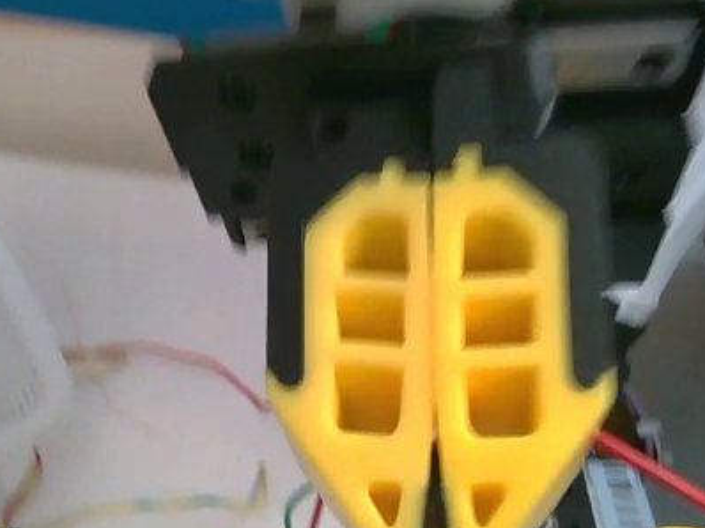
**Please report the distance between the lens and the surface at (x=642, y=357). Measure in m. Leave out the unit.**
0.617

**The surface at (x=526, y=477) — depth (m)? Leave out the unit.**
0.097

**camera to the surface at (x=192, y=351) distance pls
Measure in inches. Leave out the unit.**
21.3

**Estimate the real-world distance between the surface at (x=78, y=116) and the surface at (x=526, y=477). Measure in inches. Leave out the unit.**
28.7

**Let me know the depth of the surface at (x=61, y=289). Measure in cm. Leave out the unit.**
57.1

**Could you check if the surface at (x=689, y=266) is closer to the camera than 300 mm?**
no

